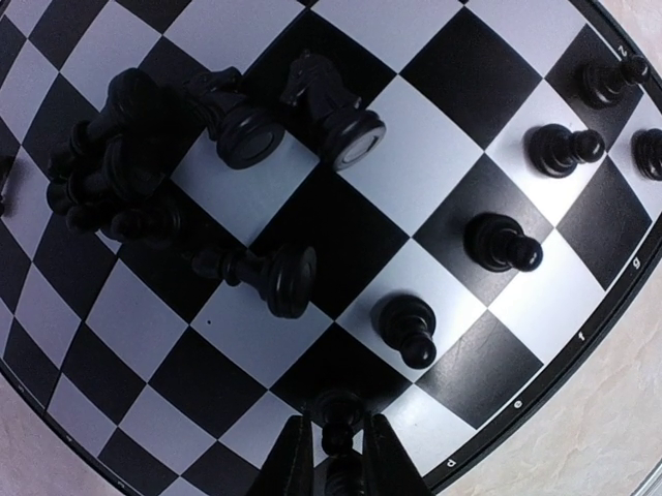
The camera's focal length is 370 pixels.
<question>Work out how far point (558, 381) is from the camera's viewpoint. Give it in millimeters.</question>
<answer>102 mm</answer>
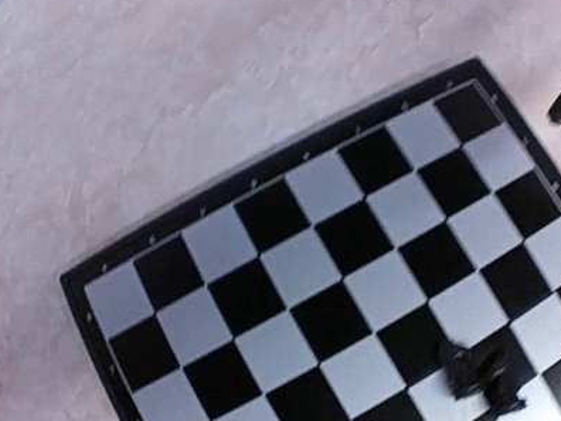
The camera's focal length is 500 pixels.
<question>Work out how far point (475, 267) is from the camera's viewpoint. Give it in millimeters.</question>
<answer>244 mm</answer>
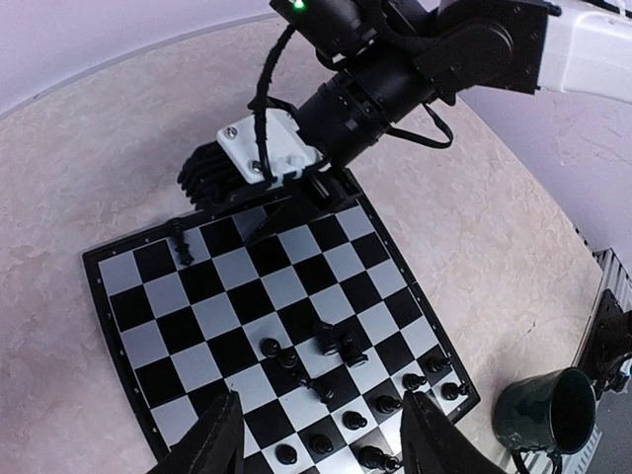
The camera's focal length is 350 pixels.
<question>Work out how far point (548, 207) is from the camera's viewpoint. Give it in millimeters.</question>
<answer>494 mm</answer>
